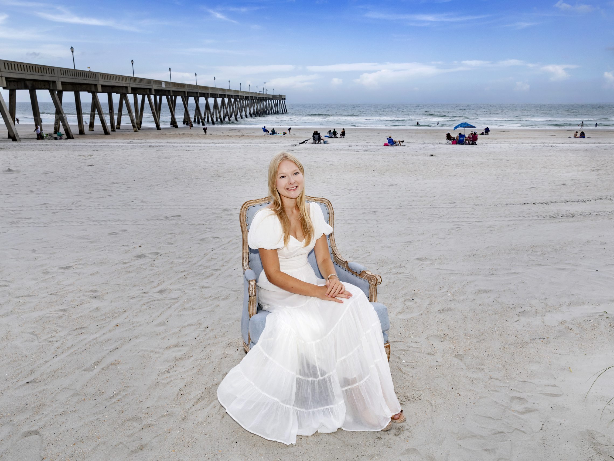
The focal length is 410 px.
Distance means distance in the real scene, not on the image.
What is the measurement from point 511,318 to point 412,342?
1040 mm

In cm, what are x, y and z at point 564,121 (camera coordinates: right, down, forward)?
(2933, -1241, 4706)

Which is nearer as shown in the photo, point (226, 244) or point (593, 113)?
point (226, 244)

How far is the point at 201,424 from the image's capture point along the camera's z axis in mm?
2410

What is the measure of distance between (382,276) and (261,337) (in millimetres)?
2404

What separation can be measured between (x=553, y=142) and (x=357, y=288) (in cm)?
2393

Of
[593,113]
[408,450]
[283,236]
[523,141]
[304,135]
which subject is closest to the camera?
[408,450]

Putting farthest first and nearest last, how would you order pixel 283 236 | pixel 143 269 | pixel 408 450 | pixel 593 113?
1. pixel 593 113
2. pixel 143 269
3. pixel 283 236
4. pixel 408 450

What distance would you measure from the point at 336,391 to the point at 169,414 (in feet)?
3.42

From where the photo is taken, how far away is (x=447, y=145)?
66.8 ft

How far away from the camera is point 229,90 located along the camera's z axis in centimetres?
4870

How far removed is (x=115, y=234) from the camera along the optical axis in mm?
5825

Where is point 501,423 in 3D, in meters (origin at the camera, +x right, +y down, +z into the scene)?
(1.14, 1.13, 2.43)

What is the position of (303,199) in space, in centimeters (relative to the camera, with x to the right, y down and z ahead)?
(-3, -21, 273)

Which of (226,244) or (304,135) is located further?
(304,135)

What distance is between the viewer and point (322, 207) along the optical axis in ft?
10.5

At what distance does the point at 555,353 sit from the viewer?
3128 millimetres

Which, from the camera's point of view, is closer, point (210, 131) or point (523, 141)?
point (523, 141)

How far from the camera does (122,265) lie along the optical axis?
4.72 meters

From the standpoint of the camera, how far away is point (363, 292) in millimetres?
2671

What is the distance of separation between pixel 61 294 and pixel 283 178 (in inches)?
108

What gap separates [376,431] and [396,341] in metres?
1.02

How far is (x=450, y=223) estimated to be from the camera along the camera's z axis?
6.60m
